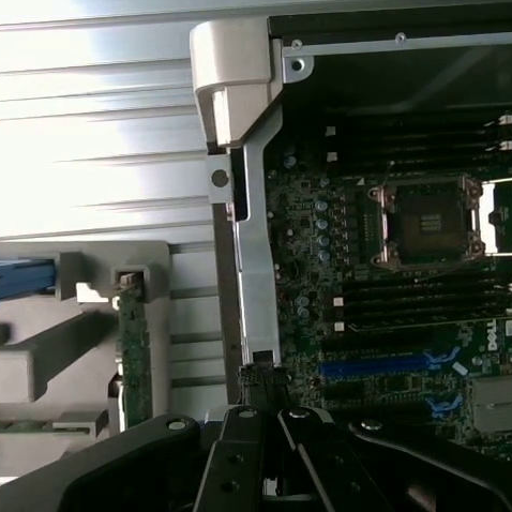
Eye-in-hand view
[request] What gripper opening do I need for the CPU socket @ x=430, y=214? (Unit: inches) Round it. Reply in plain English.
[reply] Roughly 3 inches.
